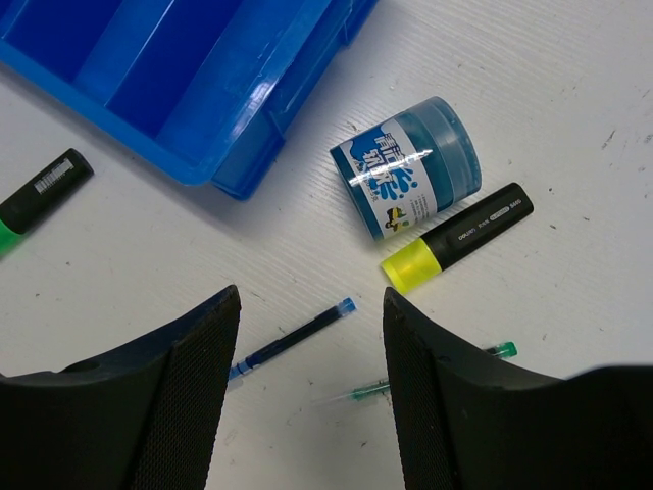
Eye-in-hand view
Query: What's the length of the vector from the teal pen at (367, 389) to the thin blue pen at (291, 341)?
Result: 0.062 meters.
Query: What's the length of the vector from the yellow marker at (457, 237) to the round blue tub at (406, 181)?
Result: 0.065 meters.
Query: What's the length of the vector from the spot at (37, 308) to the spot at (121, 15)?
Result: 0.233 meters.
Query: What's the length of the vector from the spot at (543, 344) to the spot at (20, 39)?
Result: 0.394 meters.
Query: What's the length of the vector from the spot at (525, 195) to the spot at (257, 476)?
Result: 0.267 meters.
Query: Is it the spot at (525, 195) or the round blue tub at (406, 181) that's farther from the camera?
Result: The spot at (525, 195).
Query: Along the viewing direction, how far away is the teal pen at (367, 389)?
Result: 0.273 meters.
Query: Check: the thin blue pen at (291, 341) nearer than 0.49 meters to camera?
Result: Yes.
